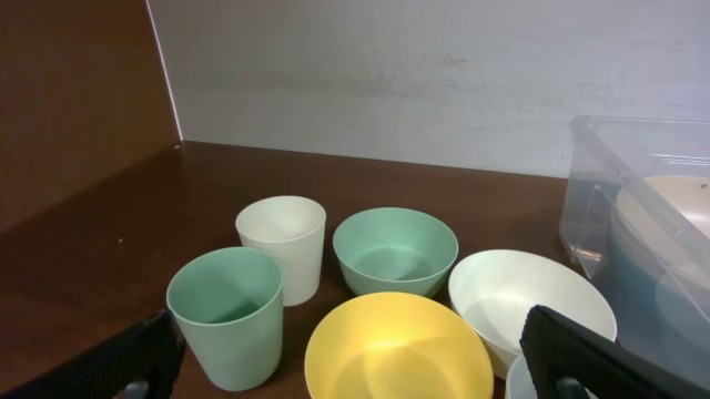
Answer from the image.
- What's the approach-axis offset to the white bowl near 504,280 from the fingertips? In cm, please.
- About 20.2 cm
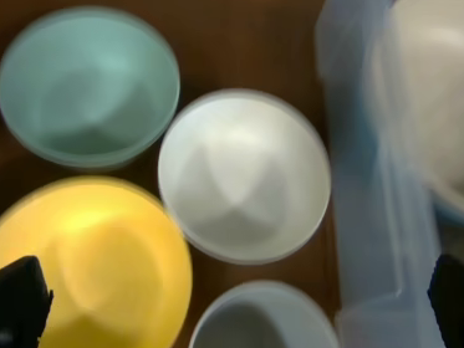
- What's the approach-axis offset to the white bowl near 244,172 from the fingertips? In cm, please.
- About 20.7 cm
